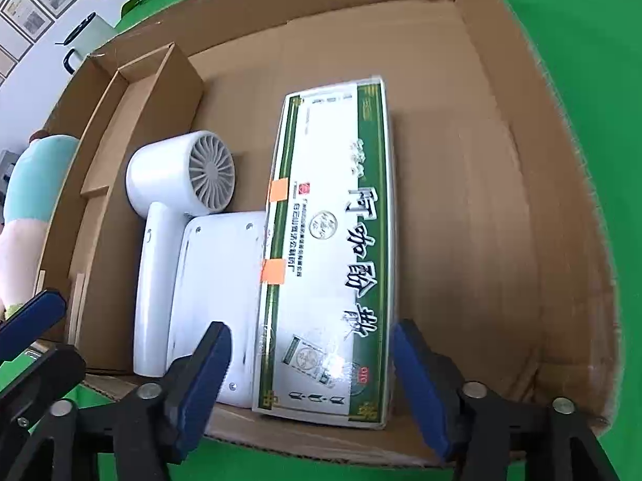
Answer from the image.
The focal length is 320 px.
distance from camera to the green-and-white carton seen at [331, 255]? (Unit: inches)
Its depth is about 5.4 in.
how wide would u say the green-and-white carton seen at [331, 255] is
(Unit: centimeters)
Best guess: 5.9 cm.
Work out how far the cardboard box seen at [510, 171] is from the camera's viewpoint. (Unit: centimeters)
That's 15.6 cm.
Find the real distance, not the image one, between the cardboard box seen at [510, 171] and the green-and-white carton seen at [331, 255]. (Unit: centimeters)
The distance is about 11.7 cm.
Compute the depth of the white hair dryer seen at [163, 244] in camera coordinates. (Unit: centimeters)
About 16.9 cm from the camera.
